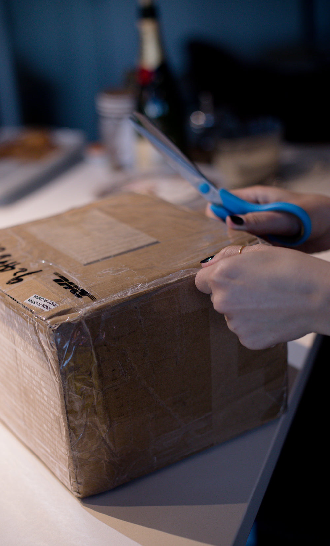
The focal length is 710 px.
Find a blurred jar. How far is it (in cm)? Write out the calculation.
Pixel: (116, 127)
Edges: (112, 89), (122, 168)
Size in the image = √((122 - 112)² + (168 - 89)²) = 80 px
Real size ≈ 12.0 cm
Depth = focal length · real size / size in the image = 710 · 12.0 / 80 = 106.5 cm
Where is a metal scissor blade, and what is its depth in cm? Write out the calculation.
Pixel: (176, 158)
Edges: (132, 114), (221, 203)
Size in the image = √((221 - 132)² + (203 - 114)²) = 126 px
Real size ≈ 10.4 cm
Depth = focal length · real size / size in the image = 710 · 10.4 / 126 = 58.6 cm
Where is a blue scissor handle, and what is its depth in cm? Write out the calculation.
Pixel: (249, 207)
Edges: (212, 204), (311, 228)
Size in the image = √((311 - 212)² + (228 - 204)²) = 102 px
Real size ≈ 8.5 cm
Depth = focal length · real size / size in the image = 710 · 8.5 / 102 = 59.2 cm
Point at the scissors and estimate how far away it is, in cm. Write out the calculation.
Pixel: (213, 192)
Edges: (130, 118), (303, 241)
Size in the image = √((303 - 130)² + (241 - 118)²) = 212 px
Real size ≈ 17.7 cm
Depth = focal length · real size / size in the image = 710 · 17.7 / 212 = 59.3 cm
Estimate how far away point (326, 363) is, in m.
0.869
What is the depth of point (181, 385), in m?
0.502
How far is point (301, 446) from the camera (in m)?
0.808
